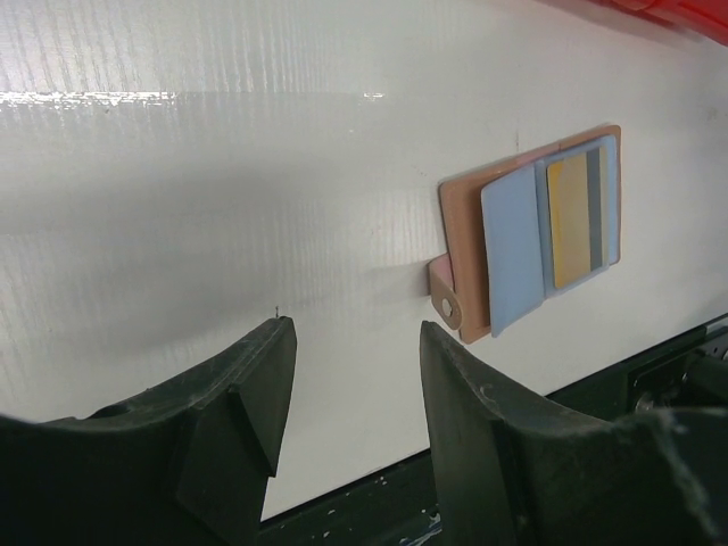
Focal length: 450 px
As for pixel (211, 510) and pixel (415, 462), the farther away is pixel (415, 462).
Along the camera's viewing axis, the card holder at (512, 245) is 272 millimeters out.
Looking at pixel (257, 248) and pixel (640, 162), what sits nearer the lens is pixel (257, 248).
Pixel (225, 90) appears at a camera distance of 183 millimeters.
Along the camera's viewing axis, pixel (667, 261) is 392 millimeters out.
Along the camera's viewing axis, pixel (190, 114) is 178 millimeters out.
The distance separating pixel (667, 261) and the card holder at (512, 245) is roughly 215 millimeters.
